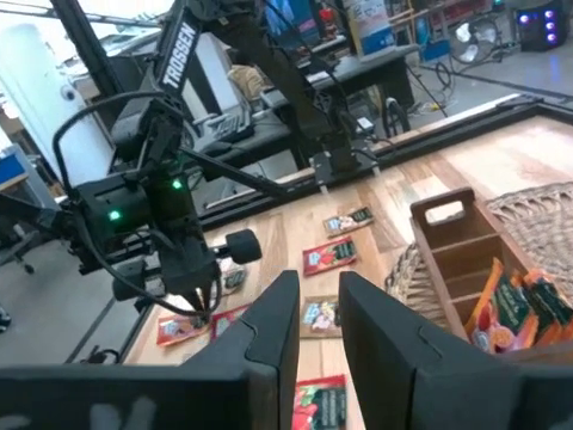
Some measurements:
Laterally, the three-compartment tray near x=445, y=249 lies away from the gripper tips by fifteen centimetres right.
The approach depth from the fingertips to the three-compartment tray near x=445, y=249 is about twenty-four centimetres.
